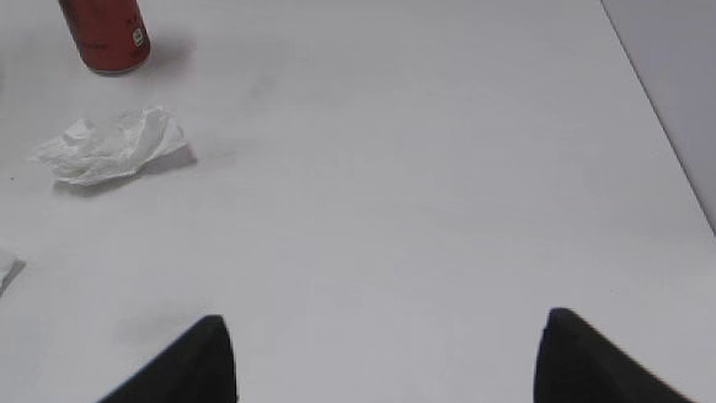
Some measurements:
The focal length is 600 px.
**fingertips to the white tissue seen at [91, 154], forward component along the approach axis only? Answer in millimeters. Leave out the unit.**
326

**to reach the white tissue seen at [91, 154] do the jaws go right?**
nope

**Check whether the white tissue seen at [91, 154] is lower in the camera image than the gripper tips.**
nope

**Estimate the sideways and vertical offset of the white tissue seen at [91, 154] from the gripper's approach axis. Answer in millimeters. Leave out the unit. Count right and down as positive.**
[-208, 55]

